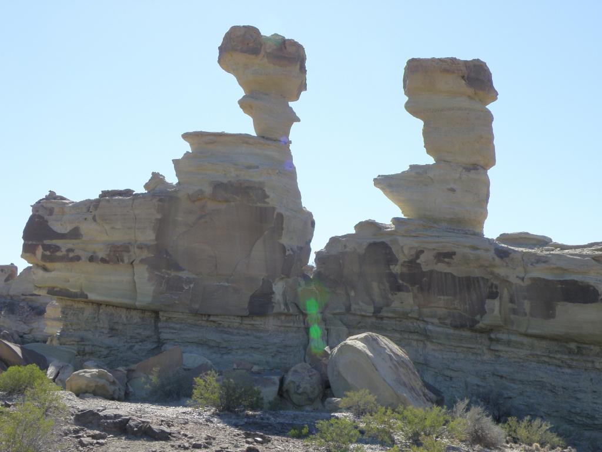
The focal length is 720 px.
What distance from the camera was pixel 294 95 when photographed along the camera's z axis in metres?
20.7

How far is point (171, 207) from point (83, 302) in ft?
10.9

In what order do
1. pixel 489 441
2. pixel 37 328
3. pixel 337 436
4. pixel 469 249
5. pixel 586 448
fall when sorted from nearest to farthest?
1. pixel 337 436
2. pixel 489 441
3. pixel 586 448
4. pixel 469 249
5. pixel 37 328

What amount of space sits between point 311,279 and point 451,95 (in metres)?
6.45

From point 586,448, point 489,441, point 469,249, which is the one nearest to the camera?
point 489,441

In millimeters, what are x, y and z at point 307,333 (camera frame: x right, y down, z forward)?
(173, 2763, 18359)

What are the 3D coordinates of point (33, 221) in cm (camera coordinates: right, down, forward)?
(-689, -11, 1848)

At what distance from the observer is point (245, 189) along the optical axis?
18.1 m

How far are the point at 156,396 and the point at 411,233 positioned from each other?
7.64 m

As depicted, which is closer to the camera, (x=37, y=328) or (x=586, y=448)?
(x=586, y=448)

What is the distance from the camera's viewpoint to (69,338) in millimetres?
17891

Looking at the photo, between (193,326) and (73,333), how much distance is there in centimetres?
304

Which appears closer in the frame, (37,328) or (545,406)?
(545,406)

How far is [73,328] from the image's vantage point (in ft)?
59.5

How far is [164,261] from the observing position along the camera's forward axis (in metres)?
17.8

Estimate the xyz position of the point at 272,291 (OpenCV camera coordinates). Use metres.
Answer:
(-0.72, 1.66, 18.14)

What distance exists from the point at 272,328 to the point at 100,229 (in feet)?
16.4

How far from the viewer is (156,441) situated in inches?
368

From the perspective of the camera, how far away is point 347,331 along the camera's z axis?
60.2 ft

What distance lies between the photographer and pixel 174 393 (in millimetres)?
14008

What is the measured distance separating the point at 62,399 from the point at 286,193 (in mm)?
9097

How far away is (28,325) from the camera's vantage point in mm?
31984

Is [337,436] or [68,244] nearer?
[337,436]
